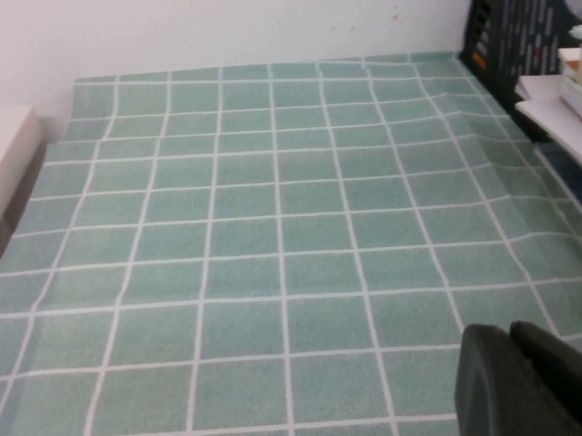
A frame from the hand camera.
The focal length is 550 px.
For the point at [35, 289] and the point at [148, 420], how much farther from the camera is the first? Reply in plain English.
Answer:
The point at [35, 289] is farther by 7.4 cm.
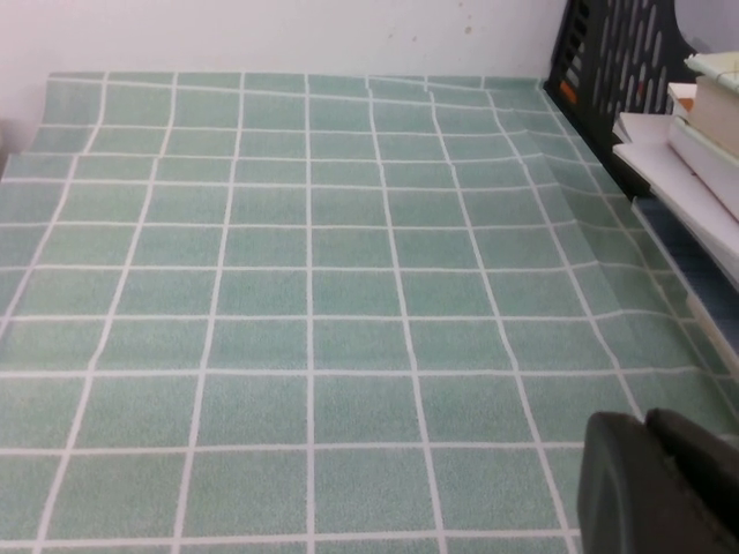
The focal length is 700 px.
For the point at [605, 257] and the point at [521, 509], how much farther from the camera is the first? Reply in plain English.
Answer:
The point at [605, 257] is farther by 13.1 cm.
